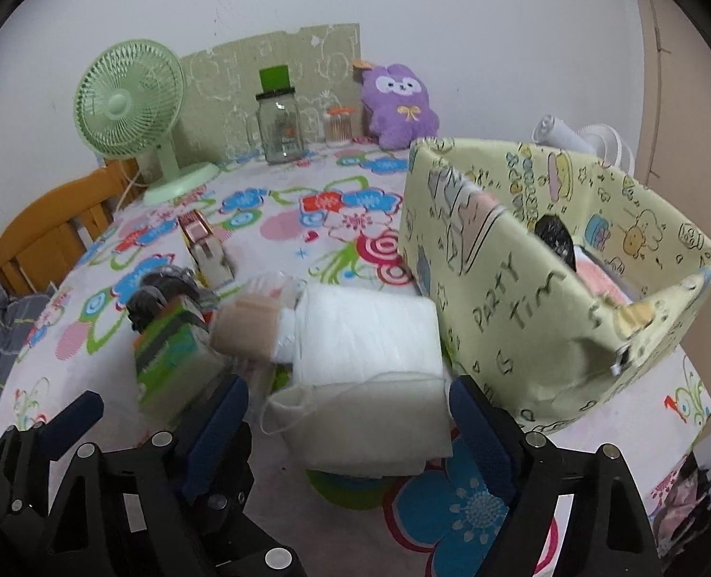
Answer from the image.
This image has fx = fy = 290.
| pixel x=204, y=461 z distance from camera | 65 mm |
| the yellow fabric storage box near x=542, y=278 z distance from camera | 68 mm |
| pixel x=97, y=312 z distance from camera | 218 mm |
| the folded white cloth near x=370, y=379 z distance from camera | 114 mm |
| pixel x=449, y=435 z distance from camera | 114 mm |
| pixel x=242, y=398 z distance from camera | 98 mm |
